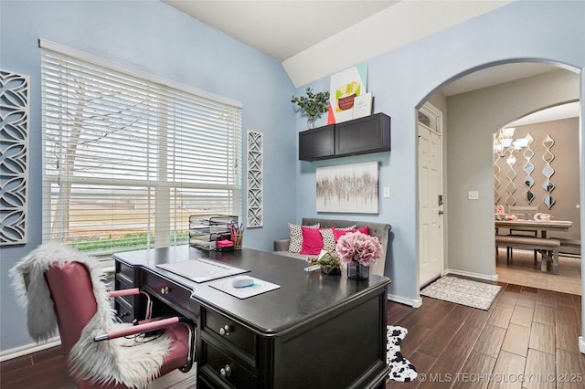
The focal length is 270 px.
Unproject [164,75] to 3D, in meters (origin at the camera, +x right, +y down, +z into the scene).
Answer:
(-1.32, -1.22, 2.80)

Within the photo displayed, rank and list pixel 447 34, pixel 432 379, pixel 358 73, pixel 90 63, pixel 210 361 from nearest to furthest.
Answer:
pixel 210 361 → pixel 432 379 → pixel 90 63 → pixel 447 34 → pixel 358 73

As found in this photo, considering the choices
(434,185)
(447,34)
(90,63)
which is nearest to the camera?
(90,63)

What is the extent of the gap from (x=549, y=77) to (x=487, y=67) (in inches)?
72.9

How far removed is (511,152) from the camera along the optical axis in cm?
671

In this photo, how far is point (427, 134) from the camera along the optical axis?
3.88 metres

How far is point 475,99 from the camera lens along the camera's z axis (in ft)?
14.0

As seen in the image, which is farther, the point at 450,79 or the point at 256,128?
the point at 256,128

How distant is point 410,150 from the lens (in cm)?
304

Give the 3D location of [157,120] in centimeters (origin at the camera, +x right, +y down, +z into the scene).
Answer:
(-137, -76, 278)

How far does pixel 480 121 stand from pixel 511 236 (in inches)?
84.6

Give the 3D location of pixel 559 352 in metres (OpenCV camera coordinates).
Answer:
(2.01, 1.19, 2.06)

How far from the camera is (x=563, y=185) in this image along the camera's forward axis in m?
6.02

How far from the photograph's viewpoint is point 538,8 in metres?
2.30

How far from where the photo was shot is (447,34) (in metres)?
2.81

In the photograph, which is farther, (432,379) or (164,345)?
(432,379)

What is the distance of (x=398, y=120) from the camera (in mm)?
3145

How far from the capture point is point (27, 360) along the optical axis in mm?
1990

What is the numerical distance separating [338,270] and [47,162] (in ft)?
7.81

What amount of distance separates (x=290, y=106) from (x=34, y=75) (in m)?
2.84

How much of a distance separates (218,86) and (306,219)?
6.87ft

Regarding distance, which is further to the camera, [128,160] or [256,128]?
[256,128]

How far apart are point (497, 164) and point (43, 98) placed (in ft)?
28.4
